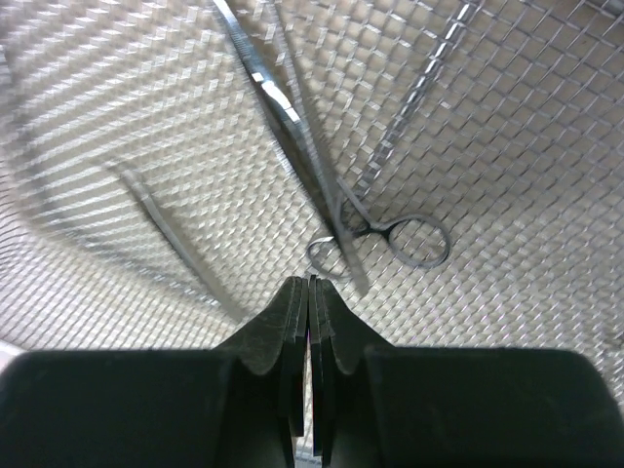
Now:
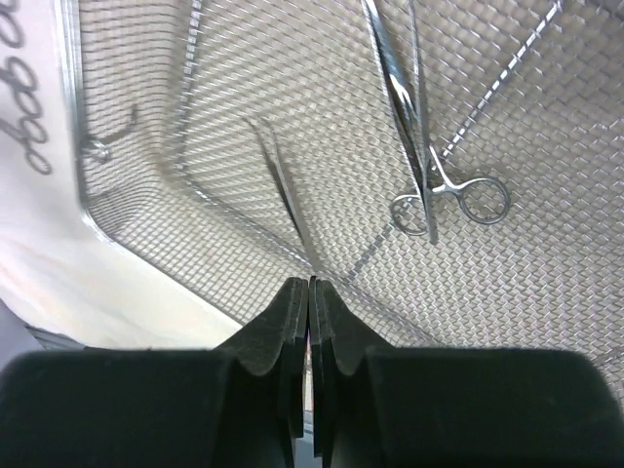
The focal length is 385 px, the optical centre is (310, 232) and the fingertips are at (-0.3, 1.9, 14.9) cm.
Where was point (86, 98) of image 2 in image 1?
out of view
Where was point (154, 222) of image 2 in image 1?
[38, 276]
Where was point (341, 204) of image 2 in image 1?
[249, 250]
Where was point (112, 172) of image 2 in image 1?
out of view
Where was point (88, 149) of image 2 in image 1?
out of view
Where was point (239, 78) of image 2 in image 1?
[89, 122]
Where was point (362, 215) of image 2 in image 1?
[276, 260]
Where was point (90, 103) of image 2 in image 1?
out of view
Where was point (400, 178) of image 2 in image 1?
[311, 221]
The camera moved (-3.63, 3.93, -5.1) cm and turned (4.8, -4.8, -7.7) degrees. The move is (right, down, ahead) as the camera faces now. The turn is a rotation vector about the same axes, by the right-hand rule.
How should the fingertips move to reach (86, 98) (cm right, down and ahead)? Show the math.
Same point in image 1: out of view, so can't triangulate
Estimated depth ≈ 19.3 cm
Right of the camera ≈ -11.4 cm
Down from the camera ≈ -6.8 cm
Offset = (right, down, depth) - fingertips = (-11.4, -6.8, 19.3) - (-0.3, 1.9, 14.9) = (-11.1, -8.7, 4.4) cm
Between the fingers? no
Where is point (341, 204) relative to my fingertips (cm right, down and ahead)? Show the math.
Same point in image 1: (249, 250)
Lens distortion: small
Corrected for the turn = (249, 250) rotated by (-4.8, 4.8, 7.7) degrees = (277, 276)
Parallax in y = 276 - 204 = 72 px
Pixels from centre = 276 - 232 = 44 px
Depth = (focal length * move down - pixels from centre * move ahead) / parallax = (385 * 3.93 - 44 * (-5.1)) / 72 = (1513.05 - (-224.4)) / 72 = 1737.45 / 72 = 24.1 cm
Right of the camera = (x - centre x) * depth / focal length = (341 - 310) * 24.1 / 385 = 1.9 cm
Down from the camera = (y - centre y) * depth / focal length = (204 - 232) * 24.1 / 385 = -1.8 cm
Offset = (right, down, depth) - fingertips = (1.9, -1.8, 24.1) - (-0.3, 1.9, 14.9) = (2.2, -3.7, 9.2) cm
Between the fingers? no
